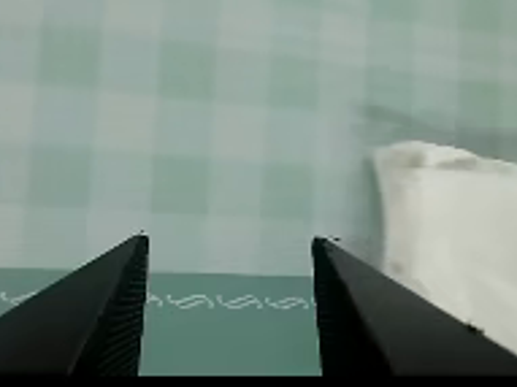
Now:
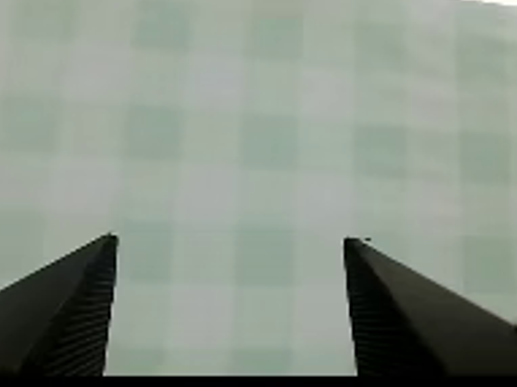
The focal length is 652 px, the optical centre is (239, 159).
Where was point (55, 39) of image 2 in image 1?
out of view
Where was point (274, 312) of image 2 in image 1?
[191, 116]
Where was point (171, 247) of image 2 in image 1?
[94, 52]
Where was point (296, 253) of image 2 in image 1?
[213, 64]
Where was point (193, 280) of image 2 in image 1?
[115, 83]
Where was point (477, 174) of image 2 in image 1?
[386, 1]
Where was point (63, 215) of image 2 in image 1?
out of view
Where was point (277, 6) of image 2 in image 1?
out of view
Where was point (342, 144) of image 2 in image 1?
out of view
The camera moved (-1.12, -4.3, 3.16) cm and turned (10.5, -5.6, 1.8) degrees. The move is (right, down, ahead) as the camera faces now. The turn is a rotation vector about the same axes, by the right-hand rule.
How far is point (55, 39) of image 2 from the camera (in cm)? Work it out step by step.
Match in image 1: out of view, so can't triangulate
Depth ≈ 41.8 cm
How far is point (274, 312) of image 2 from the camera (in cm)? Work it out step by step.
Match in image 1: (191, 116)
Lens distortion: small
With the camera's turn undone = (191, 116) rotated by (-10.5, 5.6, -1.8) degrees = (255, 236)
Shift in y = 236 − 312 = -76 px
Pixels from centre = 236 − 159 = 77 px
Depth = (focal length × move down − pixels from centre × move ahead) / shift = (652 × (-4.3) − 77 × 3.16) / (-76) = (-2803.6 − 243.32) / (-76) = -3046.92 / (-76) = 40.1 cm
